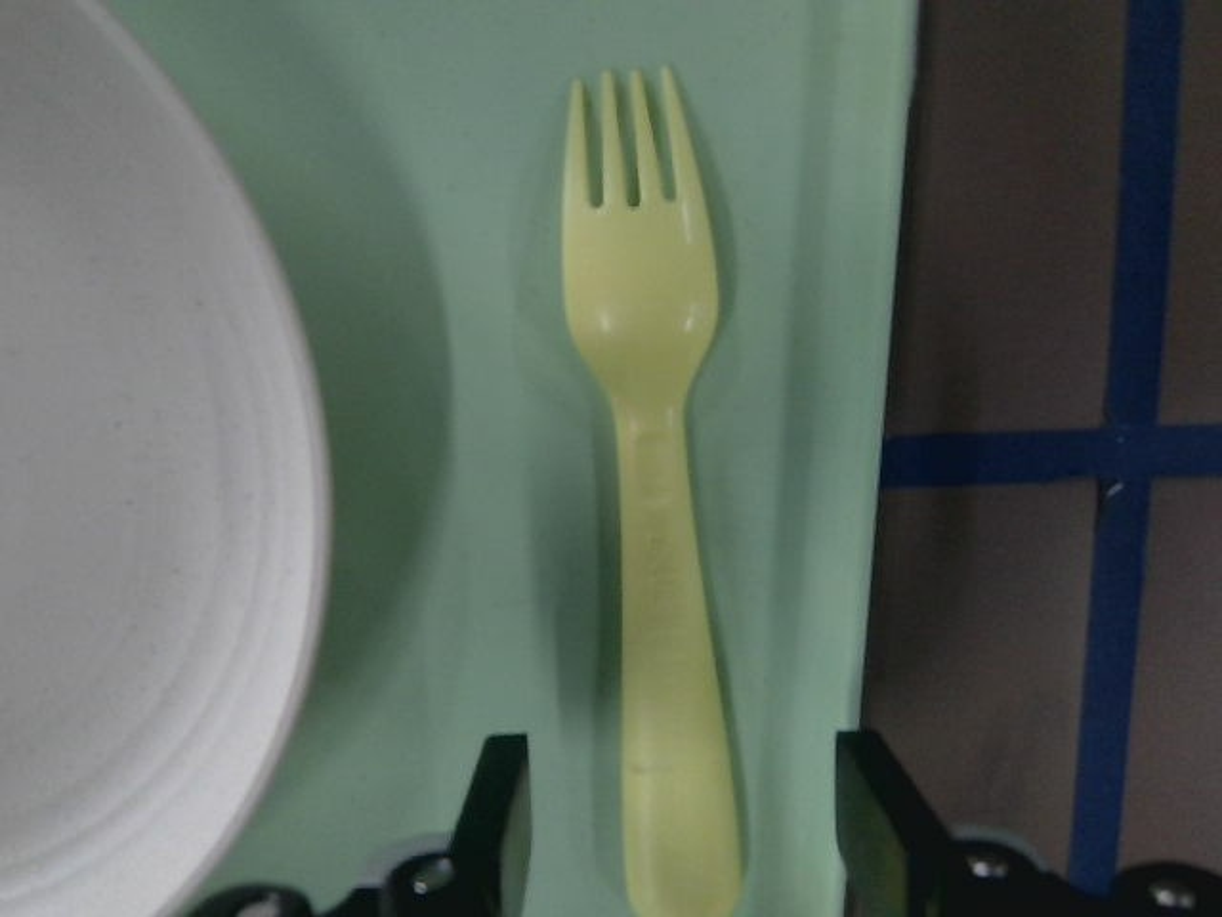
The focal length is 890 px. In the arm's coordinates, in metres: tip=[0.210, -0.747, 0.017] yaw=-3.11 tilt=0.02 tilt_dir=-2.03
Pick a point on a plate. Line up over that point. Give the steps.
Plate: at (163, 459)
Where the gripper would land: (678, 764)
Gap right in the image ≈ -0.093 m
Gap up in the image ≈ 0.060 m
Image right, in the arm's axes = (cos(yaw), sin(yaw)) = (cos(-3.11), sin(-3.11)) = (-1.000, -0.032)
Image up, in the arm's axes = (-sin(yaw), cos(yaw)) = (0.032, -1.000)
Move = gap right × image right + gap up × image up = -0.093 × (-1.000, -0.032) + 0.060 × (0.032, -1.000) = (0.095, -0.057) m
New position = tip + move = (0.210, -0.747) + (0.095, -0.057) = (0.305, -0.804) m
Length of the move = √(0.095² + (-0.057)²) = 0.111 m
Lined up already (within 0.02 m)? 0.111 ≥ 0.02, so no
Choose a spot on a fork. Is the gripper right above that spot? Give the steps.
Fork: at (638, 249)
Where the gripper would land: (678, 764)
Gap right in the image ≈ -0.006 m
Gap up in the image ≈ 0.096 m
Image right, in the arm's axes = (cos(yaw), sin(yaw)) = (cos(-3.11), sin(-3.11)) = (-1.000, -0.032)
Image up, in the arm's axes = (-sin(yaw), cos(yaw)) = (0.032, -1.000)
Move = gap right × image right + gap up × image up = -0.006 × (-1.000, -0.032) + 0.096 × (0.032, -1.000) = (0.009, -0.096) m
New position = tip + move = (0.210, -0.747) + (0.009, -0.096) = (0.219, -0.843) m
Length of the move = √(0.009² + (-0.096)²) = 0.096 m
Lined up (within 0.02 m)? 0.096 ≥ 0.02, so no
